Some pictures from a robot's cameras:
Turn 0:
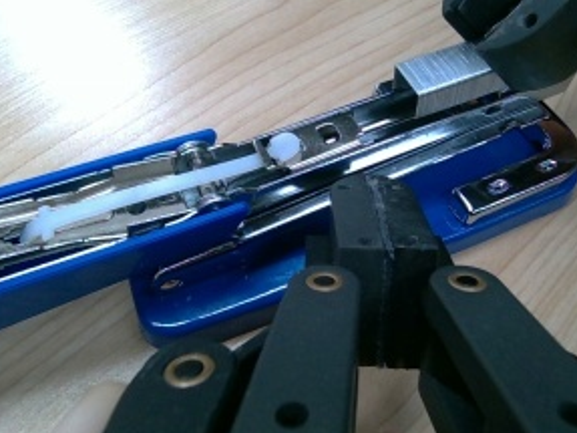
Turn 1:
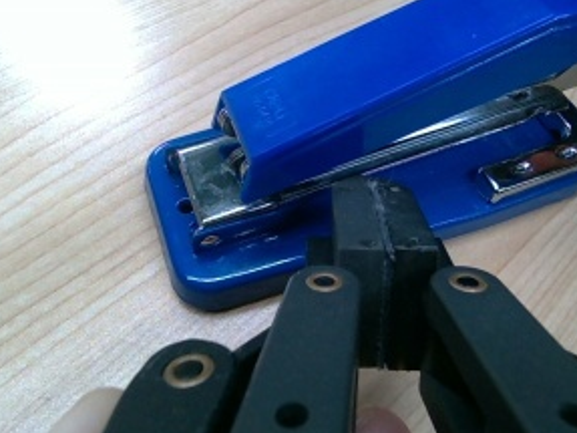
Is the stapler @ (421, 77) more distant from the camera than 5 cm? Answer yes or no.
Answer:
yes
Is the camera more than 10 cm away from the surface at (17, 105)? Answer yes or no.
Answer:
yes
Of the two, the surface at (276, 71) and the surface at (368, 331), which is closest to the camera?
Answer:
the surface at (368, 331)
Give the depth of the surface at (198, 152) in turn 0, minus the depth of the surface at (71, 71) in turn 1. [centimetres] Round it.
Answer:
-5 cm
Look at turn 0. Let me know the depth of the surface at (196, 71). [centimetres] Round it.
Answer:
roughly 16 cm
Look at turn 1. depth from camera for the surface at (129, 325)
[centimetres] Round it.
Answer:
roughly 10 cm
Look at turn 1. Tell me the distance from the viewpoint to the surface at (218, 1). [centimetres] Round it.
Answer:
roughly 18 cm
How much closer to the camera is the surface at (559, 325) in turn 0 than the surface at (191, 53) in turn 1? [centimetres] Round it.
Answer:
5 cm
